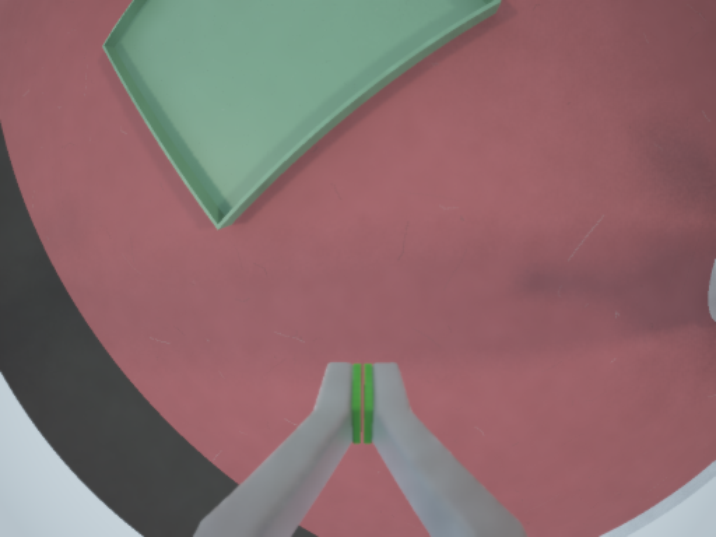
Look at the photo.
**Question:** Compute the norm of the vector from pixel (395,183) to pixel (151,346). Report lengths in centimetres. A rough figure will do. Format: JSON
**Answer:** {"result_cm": 25}

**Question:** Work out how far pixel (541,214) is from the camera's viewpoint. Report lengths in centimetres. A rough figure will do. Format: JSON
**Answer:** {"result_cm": 14}

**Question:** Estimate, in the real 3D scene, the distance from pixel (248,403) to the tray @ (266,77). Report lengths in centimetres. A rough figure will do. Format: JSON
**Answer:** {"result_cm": 24}

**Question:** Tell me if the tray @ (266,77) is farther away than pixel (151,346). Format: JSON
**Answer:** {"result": false}

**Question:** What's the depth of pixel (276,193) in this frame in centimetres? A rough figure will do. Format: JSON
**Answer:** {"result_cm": 17}

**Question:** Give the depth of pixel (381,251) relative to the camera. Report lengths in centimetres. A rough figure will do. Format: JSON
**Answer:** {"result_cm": 17}

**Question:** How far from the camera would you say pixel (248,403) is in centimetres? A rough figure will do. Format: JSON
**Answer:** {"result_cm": 23}

